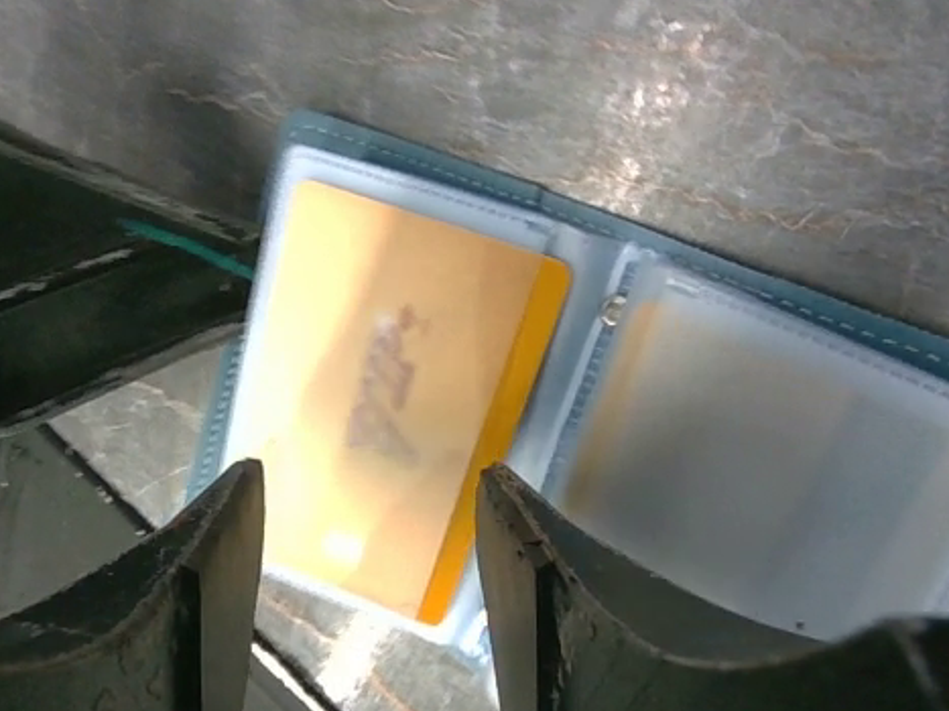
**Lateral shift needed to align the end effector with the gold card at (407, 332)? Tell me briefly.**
About 0.8 centimeters right.

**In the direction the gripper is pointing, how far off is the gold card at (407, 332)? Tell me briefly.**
2.5 centimeters forward.

